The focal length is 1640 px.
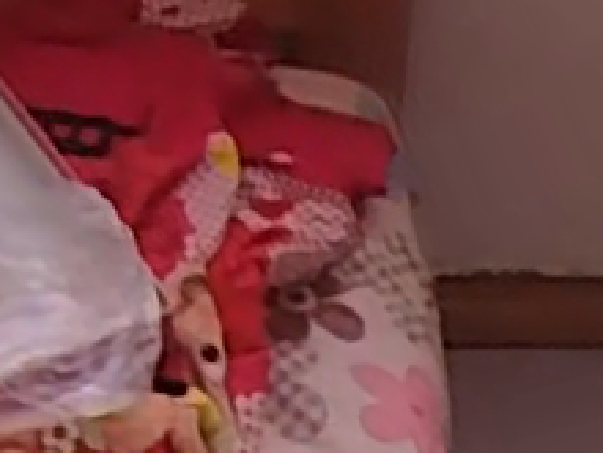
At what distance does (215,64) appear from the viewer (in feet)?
3.860

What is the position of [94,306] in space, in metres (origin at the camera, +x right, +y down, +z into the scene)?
(-0.115, 0.044, 0.913)

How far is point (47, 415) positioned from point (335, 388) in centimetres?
21.6

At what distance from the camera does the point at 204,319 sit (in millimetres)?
945

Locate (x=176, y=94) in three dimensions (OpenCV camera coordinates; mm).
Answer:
(-84, -89, 1108)

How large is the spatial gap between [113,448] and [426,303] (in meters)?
0.318

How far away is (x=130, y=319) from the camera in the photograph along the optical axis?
89.1cm

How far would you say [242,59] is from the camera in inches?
47.20

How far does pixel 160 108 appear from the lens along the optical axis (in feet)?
3.521

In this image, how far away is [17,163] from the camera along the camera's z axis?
1.009 metres

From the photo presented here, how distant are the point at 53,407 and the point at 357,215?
0.331 meters

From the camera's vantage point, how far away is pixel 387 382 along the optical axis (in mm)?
1021

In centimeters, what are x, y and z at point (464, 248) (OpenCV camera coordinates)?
(15.2, 2.0, 152.7)

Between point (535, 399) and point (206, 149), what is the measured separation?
0.639m

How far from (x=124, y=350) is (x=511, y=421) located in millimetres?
756

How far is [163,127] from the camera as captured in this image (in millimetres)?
1073

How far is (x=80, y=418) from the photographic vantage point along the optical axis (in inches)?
33.62

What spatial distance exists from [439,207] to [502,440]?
238mm
